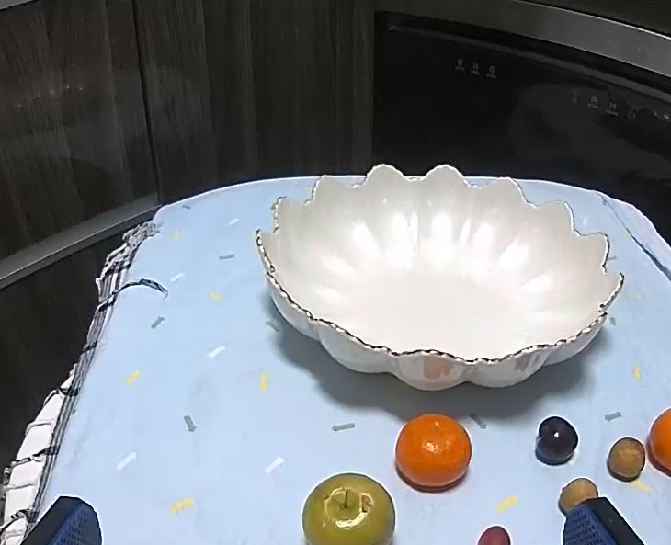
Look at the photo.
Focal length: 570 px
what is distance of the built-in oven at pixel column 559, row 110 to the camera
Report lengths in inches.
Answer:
It's roughly 27.5 in from the lens.
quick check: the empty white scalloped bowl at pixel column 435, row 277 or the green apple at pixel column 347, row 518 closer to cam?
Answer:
Looks like the green apple.
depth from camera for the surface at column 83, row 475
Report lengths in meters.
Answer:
About 0.312 m from the camera.
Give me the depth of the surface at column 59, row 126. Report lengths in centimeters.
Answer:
Around 61.5 cm.
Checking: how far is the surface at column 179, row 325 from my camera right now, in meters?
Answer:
0.441 m.
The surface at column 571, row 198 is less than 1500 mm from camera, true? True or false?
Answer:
true
